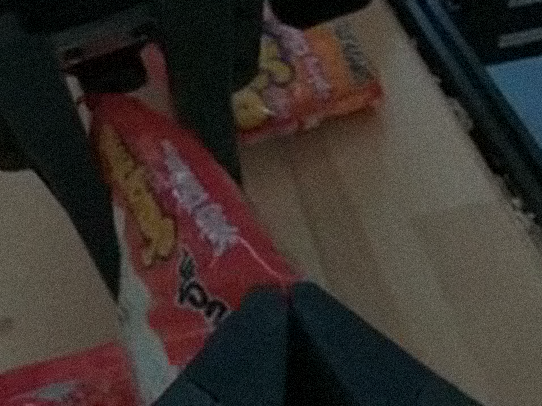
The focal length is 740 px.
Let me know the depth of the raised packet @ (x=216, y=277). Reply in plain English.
The z-distance from the camera to the raised packet @ (x=216, y=277) is 4.9 inches.
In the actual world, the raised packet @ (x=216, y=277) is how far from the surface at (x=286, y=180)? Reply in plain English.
The estimated distance from the surface at (x=286, y=180) to the raised packet @ (x=216, y=277) is 9.9 inches.
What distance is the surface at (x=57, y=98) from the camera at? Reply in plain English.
The surface at (x=57, y=98) has a depth from the camera of 7.3 inches.
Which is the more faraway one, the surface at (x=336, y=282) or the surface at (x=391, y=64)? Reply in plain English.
Checking the surface at (x=336, y=282) against the surface at (x=391, y=64), the farther from the camera turns out to be the surface at (x=391, y=64).
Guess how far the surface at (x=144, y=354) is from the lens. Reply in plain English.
The image puts the surface at (x=144, y=354) at a depth of 5.2 inches.
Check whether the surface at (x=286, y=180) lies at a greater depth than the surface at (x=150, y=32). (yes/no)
yes
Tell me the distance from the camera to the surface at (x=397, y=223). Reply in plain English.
From where the picture was taken, the surface at (x=397, y=223) is about 14.0 inches away.
